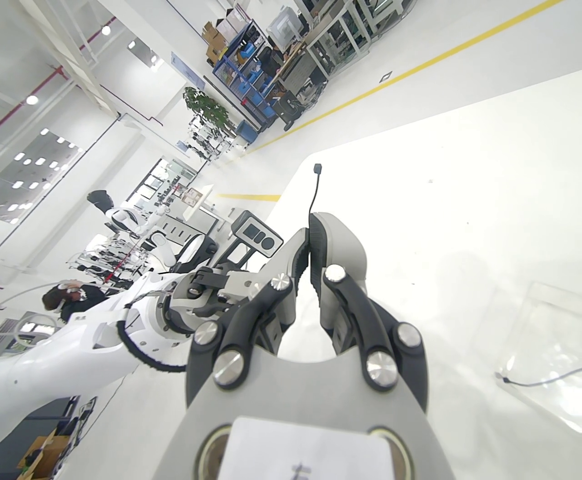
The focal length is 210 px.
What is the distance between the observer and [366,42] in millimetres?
3020

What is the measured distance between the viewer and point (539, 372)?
0.173 meters

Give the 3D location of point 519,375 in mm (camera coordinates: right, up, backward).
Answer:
(189, -135, -180)

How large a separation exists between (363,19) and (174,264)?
4.346m

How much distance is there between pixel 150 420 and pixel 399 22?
522.9 centimetres

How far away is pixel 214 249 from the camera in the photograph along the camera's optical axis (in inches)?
112.20

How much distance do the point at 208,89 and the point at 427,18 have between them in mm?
3890

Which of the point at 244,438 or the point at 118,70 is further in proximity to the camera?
the point at 118,70

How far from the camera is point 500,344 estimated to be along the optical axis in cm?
19.8

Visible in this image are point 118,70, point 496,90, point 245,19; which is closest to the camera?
point 496,90

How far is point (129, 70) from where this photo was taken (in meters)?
4.812

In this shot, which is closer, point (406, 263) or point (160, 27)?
point (406, 263)

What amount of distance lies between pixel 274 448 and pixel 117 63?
293.53 inches

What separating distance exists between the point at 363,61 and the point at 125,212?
362.8cm

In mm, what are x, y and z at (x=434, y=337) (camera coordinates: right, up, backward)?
(146, -131, -235)

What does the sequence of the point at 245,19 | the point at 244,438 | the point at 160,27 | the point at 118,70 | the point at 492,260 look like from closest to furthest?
1. the point at 244,438
2. the point at 492,260
3. the point at 160,27
4. the point at 245,19
5. the point at 118,70

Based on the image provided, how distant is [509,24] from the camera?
1385mm

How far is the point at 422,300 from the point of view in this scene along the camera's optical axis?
263 millimetres

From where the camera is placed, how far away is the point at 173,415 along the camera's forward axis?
64.67 inches

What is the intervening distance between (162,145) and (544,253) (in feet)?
23.067

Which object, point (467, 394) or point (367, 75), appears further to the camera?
point (367, 75)

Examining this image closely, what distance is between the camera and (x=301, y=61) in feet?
11.073

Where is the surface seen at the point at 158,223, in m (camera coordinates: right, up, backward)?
(-1.958, 0.014, -2.630)
